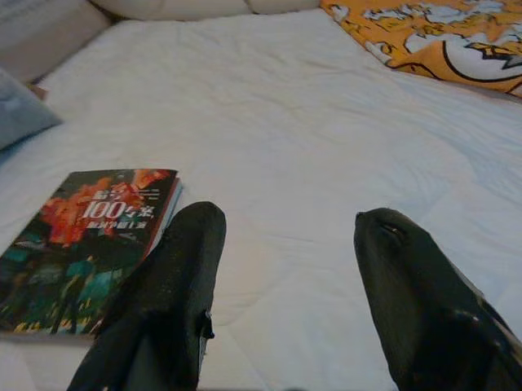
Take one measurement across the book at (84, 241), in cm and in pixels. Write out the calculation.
Real span ≈ 20.4 cm
Opposite edges: (19, 334), (135, 169)
Apparent span = sqrt((135 - 19)^2 + (334 - 169)^2) = 202 px
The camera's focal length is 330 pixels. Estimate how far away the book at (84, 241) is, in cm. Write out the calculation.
Depth = focal length * real span / apparent span = 330 * 20.4 / 202 = 33.3 cm
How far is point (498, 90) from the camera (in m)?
0.574
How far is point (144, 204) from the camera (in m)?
0.367
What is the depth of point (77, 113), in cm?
57.8
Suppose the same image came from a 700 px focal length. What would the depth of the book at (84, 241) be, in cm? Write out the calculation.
Depth = focal length * real span / apparent span = 700 * 20.4 / 202 = 70.7 cm
